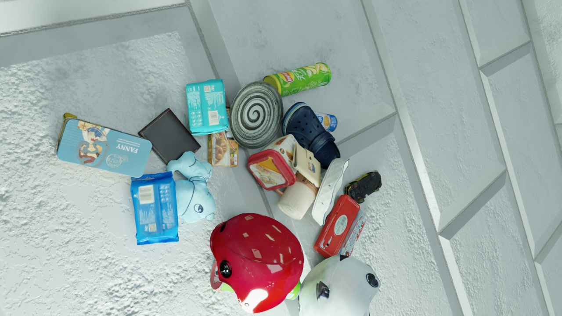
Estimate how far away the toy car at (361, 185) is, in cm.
129.9
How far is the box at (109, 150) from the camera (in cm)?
82.9
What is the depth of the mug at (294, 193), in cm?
111.2
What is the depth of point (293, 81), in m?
1.12
